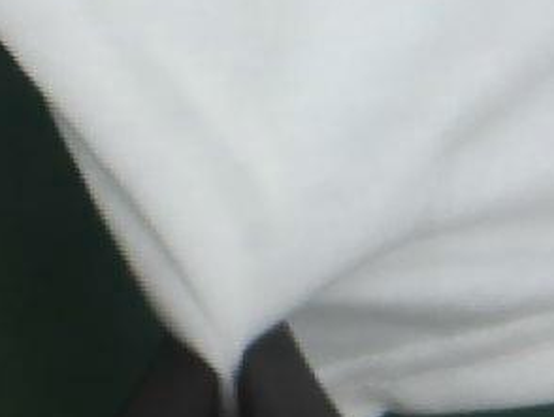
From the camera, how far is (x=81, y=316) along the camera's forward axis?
0.211 m

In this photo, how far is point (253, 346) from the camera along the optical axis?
0.107 metres

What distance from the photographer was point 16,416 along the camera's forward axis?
0.217 meters

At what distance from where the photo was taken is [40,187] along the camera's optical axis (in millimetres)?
200

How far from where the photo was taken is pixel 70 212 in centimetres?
20.2

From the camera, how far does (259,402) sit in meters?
0.096

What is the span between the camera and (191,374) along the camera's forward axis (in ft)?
0.329

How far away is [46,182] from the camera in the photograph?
0.200 metres

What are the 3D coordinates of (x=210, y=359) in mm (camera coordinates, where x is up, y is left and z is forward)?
(-17, 7, 104)

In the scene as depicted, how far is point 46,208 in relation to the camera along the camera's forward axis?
20.1cm
